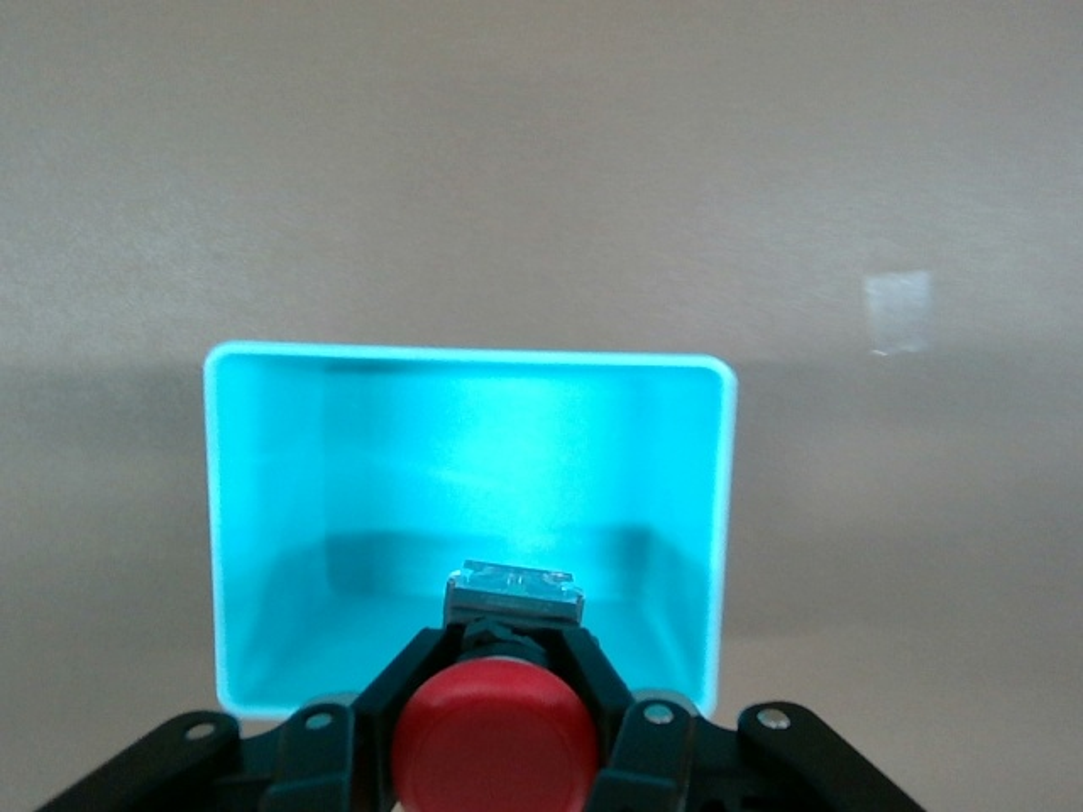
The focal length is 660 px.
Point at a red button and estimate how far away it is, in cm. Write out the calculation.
Pixel: (494, 738)
Endpoints: (393, 734), (594, 734)
Apparent span = 594 − 393 = 201 px
Physical span ≈ 3.2 cm
Depth = focal length × physical span / apparent span = 660 × 3.2 / 201 = 10.5 cm
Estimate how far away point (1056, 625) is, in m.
0.272
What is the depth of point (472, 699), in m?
0.103
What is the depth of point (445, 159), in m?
0.243
